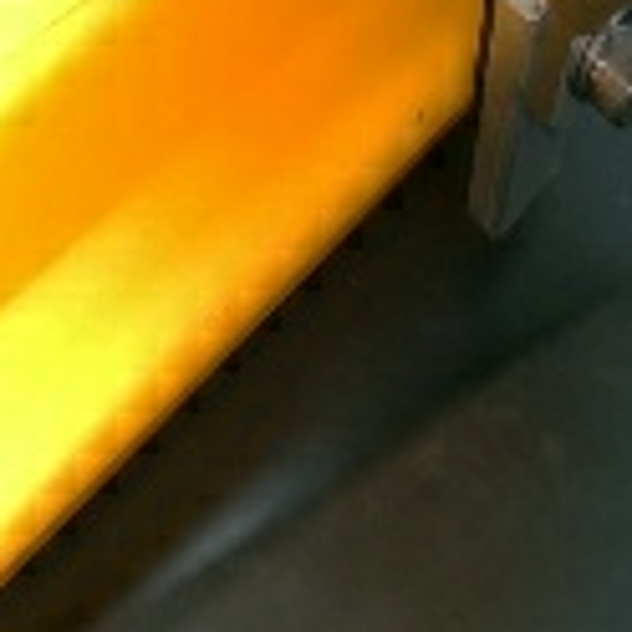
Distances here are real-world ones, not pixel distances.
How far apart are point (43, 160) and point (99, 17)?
0.050ft

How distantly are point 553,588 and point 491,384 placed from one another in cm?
3.1

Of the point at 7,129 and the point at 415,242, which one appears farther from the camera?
the point at 415,242

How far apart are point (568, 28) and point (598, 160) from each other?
55mm

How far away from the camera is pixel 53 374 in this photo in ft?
0.335

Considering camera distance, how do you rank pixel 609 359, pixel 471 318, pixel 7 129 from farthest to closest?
pixel 471 318, pixel 609 359, pixel 7 129

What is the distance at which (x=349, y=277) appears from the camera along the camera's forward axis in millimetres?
143

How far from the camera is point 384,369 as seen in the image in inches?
5.42

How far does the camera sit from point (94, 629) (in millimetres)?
122

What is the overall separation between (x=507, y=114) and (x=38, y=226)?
6.4cm

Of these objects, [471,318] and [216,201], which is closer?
[216,201]

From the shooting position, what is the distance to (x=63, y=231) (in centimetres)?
10.2

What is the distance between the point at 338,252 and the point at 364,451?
28 millimetres

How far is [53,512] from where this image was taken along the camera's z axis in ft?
0.340

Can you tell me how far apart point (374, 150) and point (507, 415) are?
0.114 ft

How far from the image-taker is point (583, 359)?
0.384 ft

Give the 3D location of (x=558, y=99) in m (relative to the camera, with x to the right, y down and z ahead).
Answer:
(0.034, -0.023, 0.110)

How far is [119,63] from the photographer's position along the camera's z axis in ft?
0.333

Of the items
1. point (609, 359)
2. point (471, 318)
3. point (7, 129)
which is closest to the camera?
point (7, 129)

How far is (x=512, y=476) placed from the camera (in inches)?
4.16

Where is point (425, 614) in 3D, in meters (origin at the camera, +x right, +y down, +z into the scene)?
(0.013, 0.026, 0.094)

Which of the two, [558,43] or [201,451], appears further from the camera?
[201,451]

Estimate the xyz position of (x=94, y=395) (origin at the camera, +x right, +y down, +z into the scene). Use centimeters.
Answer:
(-2.8, 0.7, 10.4)
